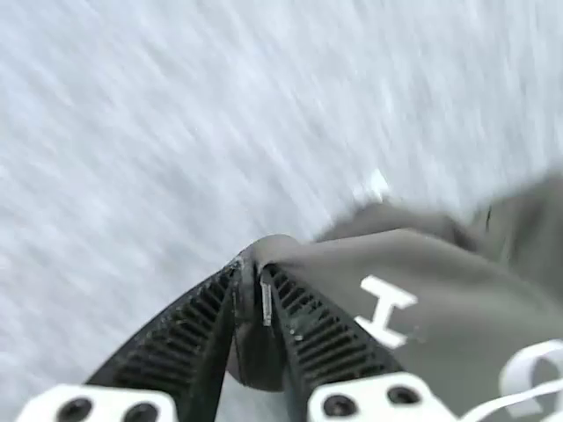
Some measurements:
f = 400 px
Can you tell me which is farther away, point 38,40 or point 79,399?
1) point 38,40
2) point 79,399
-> 1
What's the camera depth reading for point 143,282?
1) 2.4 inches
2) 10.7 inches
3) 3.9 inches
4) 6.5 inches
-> 4
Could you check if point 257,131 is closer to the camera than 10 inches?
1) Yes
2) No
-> 1
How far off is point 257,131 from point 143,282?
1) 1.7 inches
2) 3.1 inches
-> 2
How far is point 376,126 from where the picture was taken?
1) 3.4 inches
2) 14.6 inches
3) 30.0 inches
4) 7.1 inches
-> 4
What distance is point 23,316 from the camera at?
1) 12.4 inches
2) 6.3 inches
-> 2
